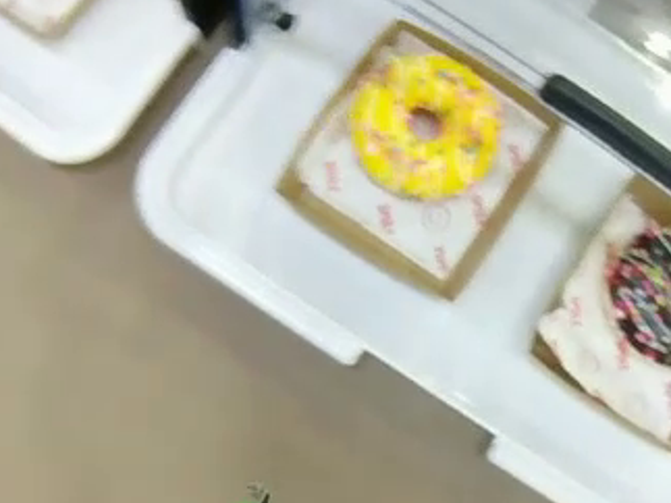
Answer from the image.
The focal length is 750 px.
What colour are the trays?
White
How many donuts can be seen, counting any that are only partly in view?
Two donuts can be seen.
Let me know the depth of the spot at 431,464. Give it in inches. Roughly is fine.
18 in.
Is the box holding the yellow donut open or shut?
Open
